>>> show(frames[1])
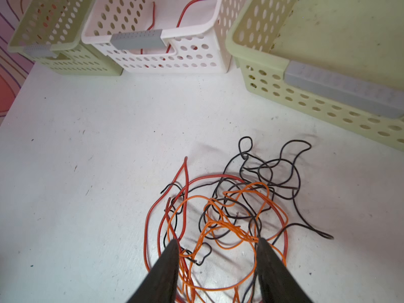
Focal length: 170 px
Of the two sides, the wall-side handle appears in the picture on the right.
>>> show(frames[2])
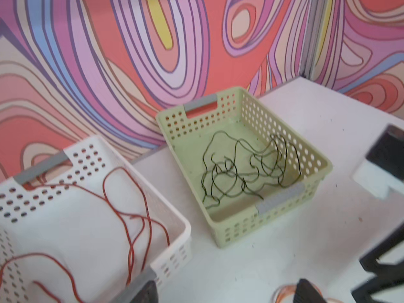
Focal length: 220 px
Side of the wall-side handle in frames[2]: left.
